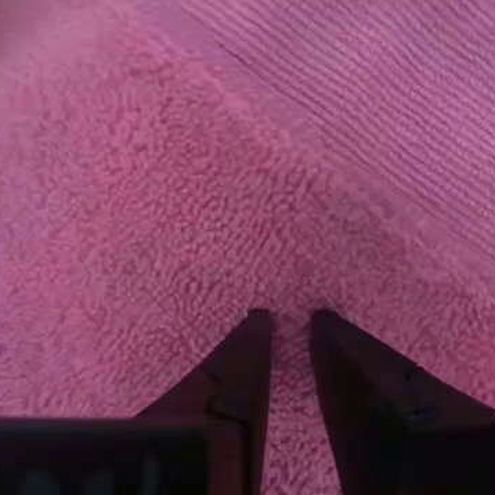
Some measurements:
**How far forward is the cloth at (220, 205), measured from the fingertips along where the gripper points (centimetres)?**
1.0 centimetres.

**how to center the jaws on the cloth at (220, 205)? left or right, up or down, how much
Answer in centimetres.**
Left: 1.7 centimetres, then up: 2.7 centimetres.

